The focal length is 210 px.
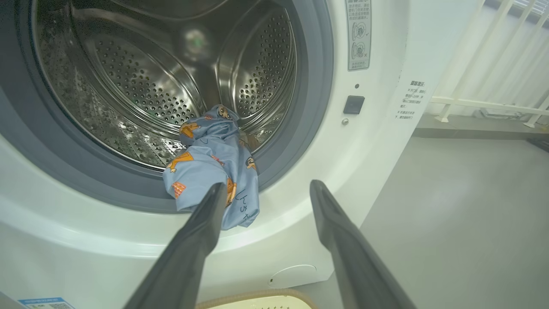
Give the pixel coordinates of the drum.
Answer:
[154, 74]

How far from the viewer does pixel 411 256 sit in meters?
0.560

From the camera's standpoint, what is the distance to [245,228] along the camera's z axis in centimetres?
31.8

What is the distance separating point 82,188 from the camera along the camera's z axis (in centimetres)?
22.0

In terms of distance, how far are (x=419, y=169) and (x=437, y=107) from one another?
79.8cm

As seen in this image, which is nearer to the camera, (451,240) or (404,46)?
(404,46)

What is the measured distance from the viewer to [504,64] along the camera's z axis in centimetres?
125.9

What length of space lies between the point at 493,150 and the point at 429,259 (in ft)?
3.736

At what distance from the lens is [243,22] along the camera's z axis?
1.346ft

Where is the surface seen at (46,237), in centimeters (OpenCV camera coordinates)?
(-26.6, 10.1, 22.4)

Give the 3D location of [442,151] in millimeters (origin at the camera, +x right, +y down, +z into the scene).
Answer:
(898, 6, 1101)

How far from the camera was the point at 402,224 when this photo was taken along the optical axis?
2.141ft

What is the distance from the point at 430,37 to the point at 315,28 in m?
0.115

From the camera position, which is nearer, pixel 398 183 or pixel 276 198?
pixel 276 198

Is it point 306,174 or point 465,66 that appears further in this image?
point 465,66

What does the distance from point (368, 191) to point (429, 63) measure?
18.6 cm

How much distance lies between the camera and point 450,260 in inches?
22.08

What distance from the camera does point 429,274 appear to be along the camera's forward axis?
1.714 ft
